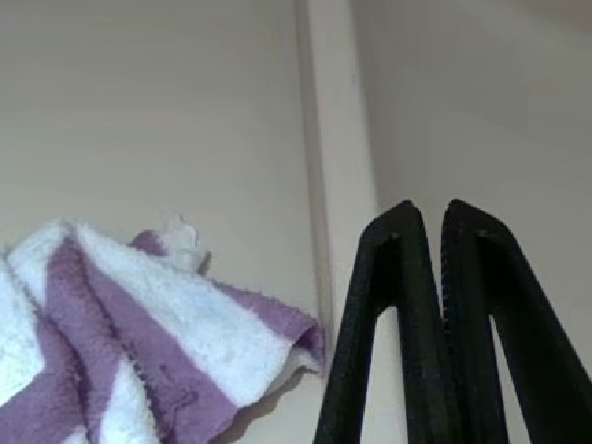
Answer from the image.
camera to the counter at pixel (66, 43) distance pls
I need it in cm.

40.7 cm

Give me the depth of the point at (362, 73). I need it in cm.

28.2 cm

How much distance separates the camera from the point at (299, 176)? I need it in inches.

13.5 in

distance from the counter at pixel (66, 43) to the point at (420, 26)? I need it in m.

0.160 m

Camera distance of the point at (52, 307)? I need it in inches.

10.3 in

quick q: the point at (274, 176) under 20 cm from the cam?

no

